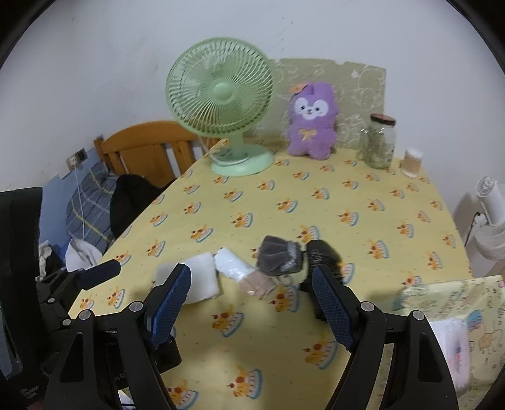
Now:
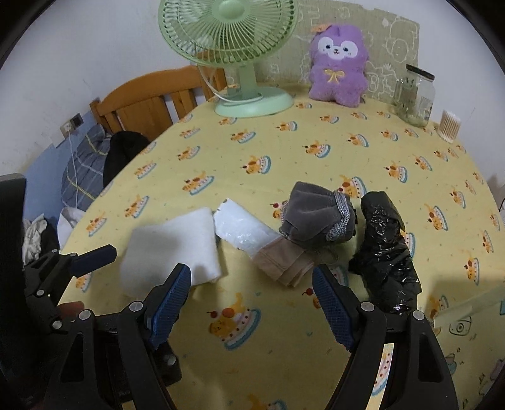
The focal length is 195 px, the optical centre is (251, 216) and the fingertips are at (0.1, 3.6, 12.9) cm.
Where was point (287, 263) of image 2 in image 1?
[259, 286]
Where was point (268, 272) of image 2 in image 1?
[248, 291]
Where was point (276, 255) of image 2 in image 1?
[252, 281]
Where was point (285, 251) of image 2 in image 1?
[258, 278]
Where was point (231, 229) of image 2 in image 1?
[225, 266]
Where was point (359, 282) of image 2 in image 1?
[307, 297]
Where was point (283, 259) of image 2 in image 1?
[257, 283]
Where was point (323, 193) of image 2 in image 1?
[281, 242]
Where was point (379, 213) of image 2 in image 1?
[315, 253]
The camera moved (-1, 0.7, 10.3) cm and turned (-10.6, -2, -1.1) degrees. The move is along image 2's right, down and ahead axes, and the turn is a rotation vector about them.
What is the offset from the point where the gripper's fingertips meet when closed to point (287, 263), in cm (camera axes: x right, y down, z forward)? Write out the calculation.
Same point in image 1: (259, 286)
Lens distortion: small
Without the rotation = (259, 286) rotated by (10.6, 2, 1.1) degrees = (264, 248)
Disparity in x = 264 − 287 = -23 px
Pixels from centre = 264 − 251 = 13 px
Depth = (focal length × move right − pixels from centre × move ahead) / disparity = (195 × (-1) − 13 × 10.3) / (-23) = (-195 − 133.9) / (-23) = -328.9 / (-23) = 14.3 cm
Right of the camera ≈ 2.8 cm
Down from the camera ≈ 3.6 cm
From the fingertips = (right, down, depth) − fingertips = (2.8, 3.6, 14.3) − (0.1, 3.6, 12.9) = (2.7, 0.0, 1.4) cm
Between the fingers? maybe
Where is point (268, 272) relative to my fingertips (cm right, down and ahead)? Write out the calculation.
Same point in image 1: (248, 291)
Lens distortion: too large to triangulate
Depth ≈ 13.7 cm
Right of the camera ≈ 1.3 cm
Down from the camera ≈ 4.1 cm
From the fingertips = (right, down, depth) − fingertips = (1.3, 4.1, 13.7) − (0.1, 3.6, 12.9) = (1.2, 0.5, 0.8) cm
Between the fingers? maybe
